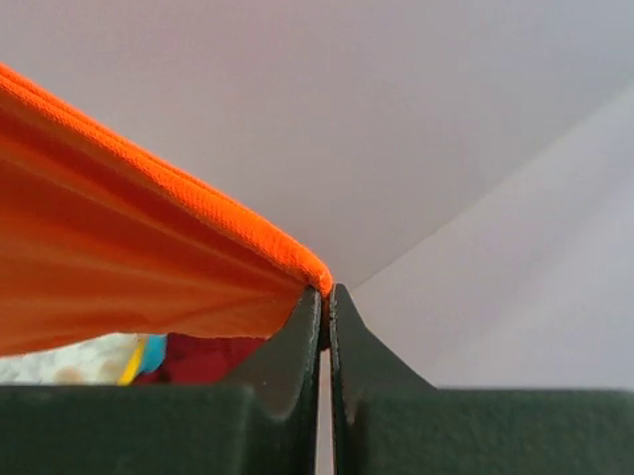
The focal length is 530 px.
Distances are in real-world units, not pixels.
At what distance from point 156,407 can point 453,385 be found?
57.3 centimetres

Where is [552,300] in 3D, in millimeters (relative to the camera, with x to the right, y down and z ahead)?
(238, 63, 523)

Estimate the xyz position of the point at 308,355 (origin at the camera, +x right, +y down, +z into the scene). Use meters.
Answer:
(-0.001, 0.021, 0.094)

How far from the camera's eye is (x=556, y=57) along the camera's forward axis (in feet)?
1.894

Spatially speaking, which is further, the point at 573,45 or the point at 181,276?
the point at 573,45

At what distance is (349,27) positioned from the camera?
1.960ft

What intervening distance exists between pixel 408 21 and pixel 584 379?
413mm

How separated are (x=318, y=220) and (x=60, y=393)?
0.752 m

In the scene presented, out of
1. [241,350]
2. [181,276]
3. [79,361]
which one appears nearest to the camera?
[181,276]

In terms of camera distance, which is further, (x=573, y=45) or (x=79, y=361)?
(x=79, y=361)

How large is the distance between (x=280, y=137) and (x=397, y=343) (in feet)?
1.035

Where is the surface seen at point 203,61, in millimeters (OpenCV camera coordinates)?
(-141, -219, 648)

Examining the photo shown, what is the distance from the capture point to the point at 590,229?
535 mm

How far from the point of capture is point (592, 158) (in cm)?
59.0

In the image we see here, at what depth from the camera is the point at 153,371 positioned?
2.188 feet

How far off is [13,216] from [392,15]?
0.518 metres

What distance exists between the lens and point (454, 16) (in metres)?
0.571

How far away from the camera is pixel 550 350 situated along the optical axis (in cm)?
49.2

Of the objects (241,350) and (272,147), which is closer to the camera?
(272,147)

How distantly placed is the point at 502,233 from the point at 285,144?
1.008ft

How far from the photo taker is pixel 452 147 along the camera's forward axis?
676 millimetres

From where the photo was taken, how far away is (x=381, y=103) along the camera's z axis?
65.3cm

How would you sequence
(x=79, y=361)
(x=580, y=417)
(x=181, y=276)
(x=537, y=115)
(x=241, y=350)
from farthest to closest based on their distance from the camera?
1. (x=241, y=350)
2. (x=79, y=361)
3. (x=537, y=115)
4. (x=181, y=276)
5. (x=580, y=417)
